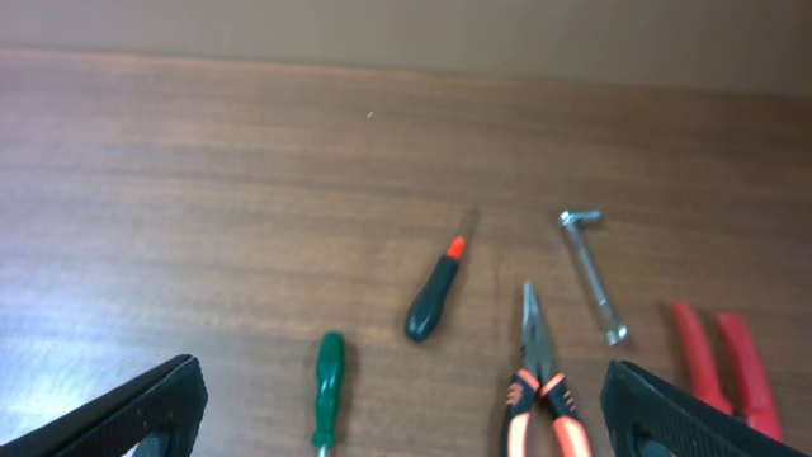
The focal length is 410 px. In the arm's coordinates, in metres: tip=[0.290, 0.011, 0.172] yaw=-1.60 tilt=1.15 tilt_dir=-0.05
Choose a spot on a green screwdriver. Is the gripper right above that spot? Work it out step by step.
Green screwdriver: pixel (331, 380)
Spot straight below the gripper: below the image
Error right in the image ≈ -0.036 m
Error up in the image ≈ 0.063 m
Image right, in the arm's axes = (cos(yaw), sin(yaw)) = (cos(-1.60), sin(-1.60)) = (-0.029, -1.000)
Image up, in the arm's axes = (-sin(yaw), cos(yaw)) = (1.000, -0.029)
Move = error right · image right + error up · image up = -0.036 · (-0.029, -1.000) + 0.063 · (1.000, -0.029) = (0.064, 0.034) m
Target = tip + move = (0.290, 0.011) + (0.064, 0.034) = (0.354, 0.045) m
Length of the move = √(0.064² + 0.034²) = 0.072 m
Lined up (within 0.02 m)? 0.072 ≥ 0.02, so no
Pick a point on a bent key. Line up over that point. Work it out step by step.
Bent key: pixel (593, 274)
Spot straight below the gripper: below the image
Error right in the image ≈ 0.162 m
Error up in the image ≈ 0.157 m
Image right, in the arm's axes = (cos(yaw), sin(yaw)) = (cos(-1.60), sin(-1.60)) = (-0.029, -1.000)
Image up, in the arm's axes = (-sin(yaw), cos(yaw)) = (1.000, -0.029)
Move = error right · image right + error up · image up = 0.162 · (-0.029, -1.000) + 0.157 · (1.000, -0.029) = (0.152, -0.167) m
Target = tip + move = (0.290, 0.011) + (0.152, -0.167) = (0.442, -0.156) m
Length of the move = √(0.152² + (-0.167)²) = 0.226 m
Lined up before the move (within 0.02 m)? 0.226 ≥ 0.02, so no
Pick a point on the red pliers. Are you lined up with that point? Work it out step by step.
Red pliers: pixel (751, 370)
Spot straight below the gripper: below the image
Error right in the image ≈ 0.247 m
Error up in the image ≈ 0.077 m
Image right, in the arm's axes = (cos(yaw), sin(yaw)) = (cos(-1.60), sin(-1.60)) = (-0.029, -1.000)
Image up, in the arm's axes = (-sin(yaw), cos(yaw)) = (1.000, -0.029)
Move = error right · image right + error up · image up = 0.247 · (-0.029, -1.000) + 0.077 · (1.000, -0.029) = (0.070, -0.249) m
Target = tip + move = (0.290, 0.011) + (0.070, -0.249) = (0.360, -0.238) m
Length of the move = √(0.070² + (-0.249)²) = 0.259 m
Lined up (within 0.02 m)? 0.259 ≥ 0.02, so no
